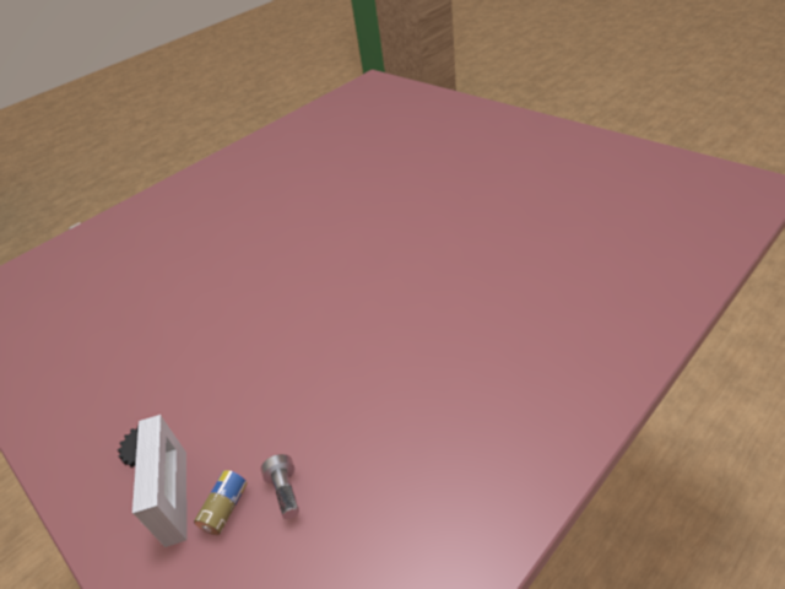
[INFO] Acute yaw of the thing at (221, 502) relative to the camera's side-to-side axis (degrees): 72 deg
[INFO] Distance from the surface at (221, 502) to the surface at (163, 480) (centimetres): 5.4 centimetres
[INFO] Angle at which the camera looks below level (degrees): 43 deg
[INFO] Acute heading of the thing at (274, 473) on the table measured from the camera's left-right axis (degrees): 67 deg
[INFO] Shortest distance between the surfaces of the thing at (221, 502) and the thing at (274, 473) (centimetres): 1.5 centimetres
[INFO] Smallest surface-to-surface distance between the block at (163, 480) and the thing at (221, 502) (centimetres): 1.2 centimetres
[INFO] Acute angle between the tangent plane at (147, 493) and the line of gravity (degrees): 90 deg
